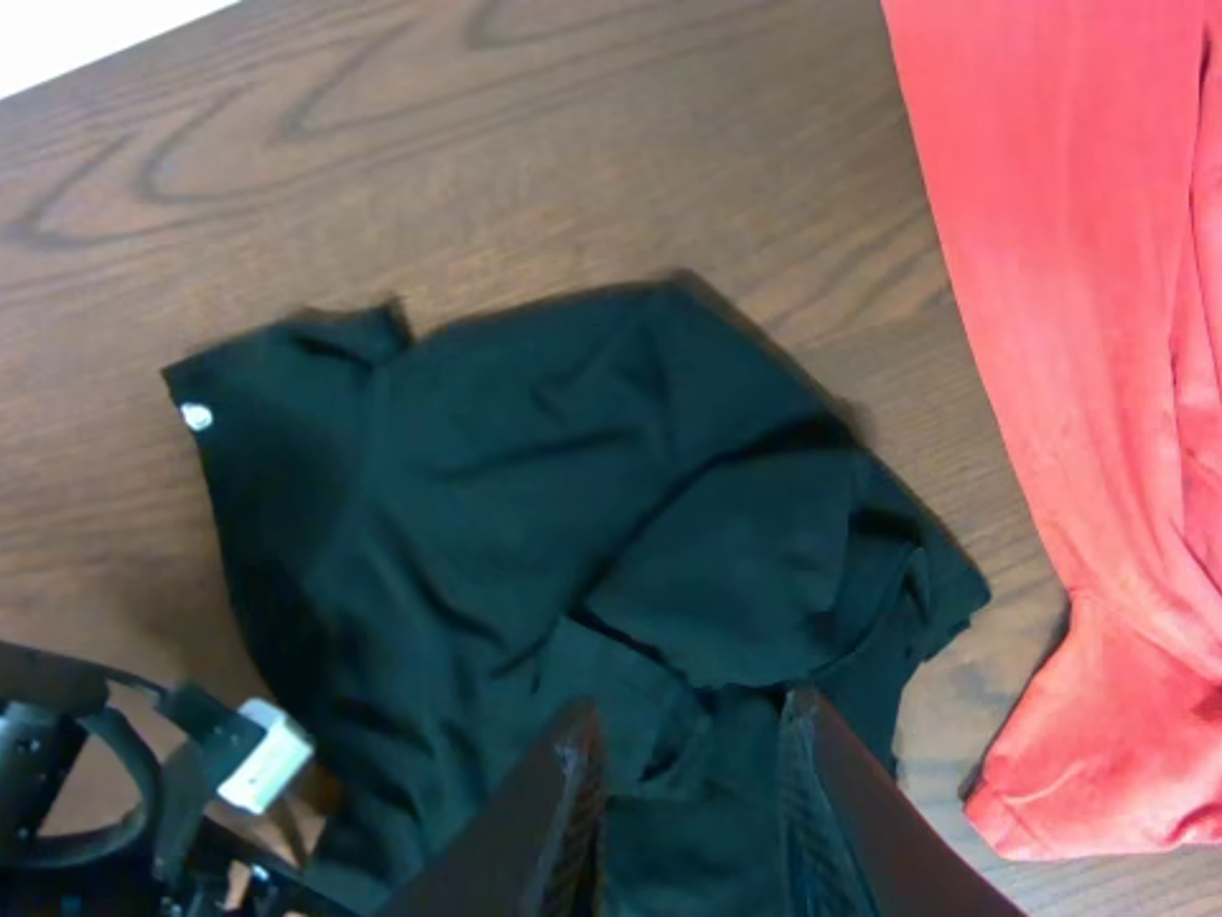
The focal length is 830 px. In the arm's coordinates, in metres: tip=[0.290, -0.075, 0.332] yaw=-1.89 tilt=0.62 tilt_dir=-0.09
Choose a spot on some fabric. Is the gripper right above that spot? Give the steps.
Fabric: pixel (553, 508)
Going straight down, the gripper lands at: (791, 636)
Offset right in the image ≈ -0.131 m
Offset up in the image ≈ 0.067 m
Image right, in the arm's axes = (cos(yaw), sin(yaw)) = (cos(-1.89), sin(-1.89)) = (-0.314, -0.949)
Image up, in the arm's axes = (-sin(yaw), cos(yaw)) = (0.949, -0.314)
Move = offset right × image right + offset up × image up = -0.131 × (-0.314, -0.949) + 0.067 × (0.949, -0.314) = (0.105, 0.103) m
New position = tip + move = (0.290, -0.075) + (0.105, 0.103) = (0.395, 0.028) m
Distance to move = √(0.105² + 0.103²) = 0.147 m
Lined up (within 0.02 m)? 0.147 ≥ 0.02, so no
